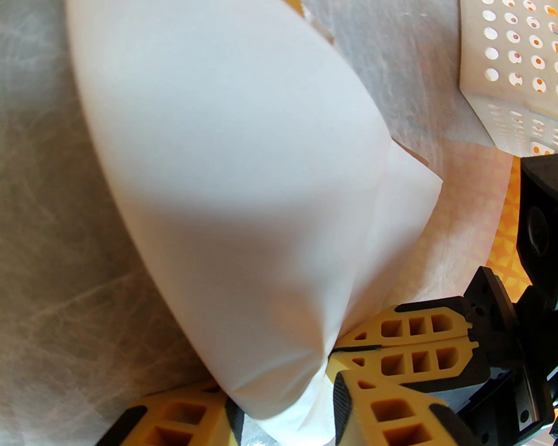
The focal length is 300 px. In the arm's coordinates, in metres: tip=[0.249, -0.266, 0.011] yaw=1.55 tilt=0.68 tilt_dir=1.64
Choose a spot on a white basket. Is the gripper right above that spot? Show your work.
White basket: at (497, 59)
Where the gripper would land: (264, 366)
Offset right in the picture ~ 0.137 m
Offset up in the picture ~ 0.129 m
Picture right, in the arm's axes = (cos(yaw), sin(yaw)) = (cos(1.55), sin(1.55)) = (0.021, 1.000)
Picture up, in the arm's axes = (-sin(yaw), cos(yaw)) = (-1.000, 0.021)
Move = offset right * picture right + offset up * picture up = 0.137 * (0.021, 1.000) + 0.129 * (-1.000, 0.021) = (-0.126, 0.140) m
Target = tip + move = (0.249, -0.266) + (-0.126, 0.140) = (0.123, -0.126) m
Distance to move = sqrt((-0.126)**2 + 0.140**2) = 0.188 m
Lined up (within 0.02 m)? 0.188 >= 0.02, so no
